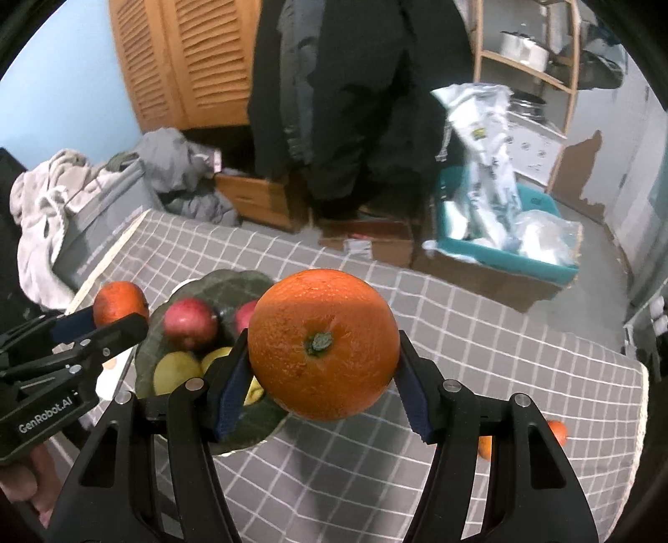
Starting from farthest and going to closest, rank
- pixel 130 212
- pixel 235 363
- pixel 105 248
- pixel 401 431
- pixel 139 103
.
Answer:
pixel 139 103 → pixel 130 212 → pixel 105 248 → pixel 401 431 → pixel 235 363

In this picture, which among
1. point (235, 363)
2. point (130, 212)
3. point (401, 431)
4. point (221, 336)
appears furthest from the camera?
point (130, 212)

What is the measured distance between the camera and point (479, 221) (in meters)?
0.454

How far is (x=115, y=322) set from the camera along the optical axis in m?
0.111

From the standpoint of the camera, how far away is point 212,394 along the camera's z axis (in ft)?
0.231

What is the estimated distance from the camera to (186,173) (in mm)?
693

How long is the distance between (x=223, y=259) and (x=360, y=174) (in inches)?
16.41

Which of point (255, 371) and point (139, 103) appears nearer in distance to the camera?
point (255, 371)

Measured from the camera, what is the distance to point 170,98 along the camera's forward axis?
25.19 inches

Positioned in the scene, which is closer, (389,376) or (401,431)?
(389,376)

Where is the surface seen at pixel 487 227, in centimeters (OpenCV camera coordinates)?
(33.2, -8.6, 44.2)

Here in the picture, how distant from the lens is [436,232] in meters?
0.483

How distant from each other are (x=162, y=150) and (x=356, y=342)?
85.4cm

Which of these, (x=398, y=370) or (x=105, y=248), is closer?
(x=398, y=370)

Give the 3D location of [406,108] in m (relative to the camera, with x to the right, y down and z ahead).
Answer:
(0.177, -0.342, 0.448)

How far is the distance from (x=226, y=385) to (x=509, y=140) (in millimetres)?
751

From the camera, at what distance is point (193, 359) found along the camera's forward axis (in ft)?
0.876

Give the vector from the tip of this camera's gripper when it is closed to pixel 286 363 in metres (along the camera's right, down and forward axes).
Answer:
(-0.013, -0.006, -0.049)

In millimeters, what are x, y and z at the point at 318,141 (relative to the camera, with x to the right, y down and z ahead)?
(-10, -259, 476)

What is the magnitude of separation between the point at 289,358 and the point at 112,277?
522mm

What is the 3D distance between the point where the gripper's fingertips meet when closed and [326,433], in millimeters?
157

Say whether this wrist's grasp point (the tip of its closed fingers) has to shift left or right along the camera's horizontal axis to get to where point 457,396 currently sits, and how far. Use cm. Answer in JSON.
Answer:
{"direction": "right", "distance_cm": 4.1}

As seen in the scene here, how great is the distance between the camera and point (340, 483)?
0.187 m

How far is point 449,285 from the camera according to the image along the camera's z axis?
0.321m

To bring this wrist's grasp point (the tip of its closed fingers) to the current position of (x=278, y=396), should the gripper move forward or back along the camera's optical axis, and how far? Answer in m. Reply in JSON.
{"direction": "back", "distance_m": 0.047}

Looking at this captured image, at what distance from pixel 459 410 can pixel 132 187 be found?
66.6cm

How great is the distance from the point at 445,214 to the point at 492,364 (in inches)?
11.89
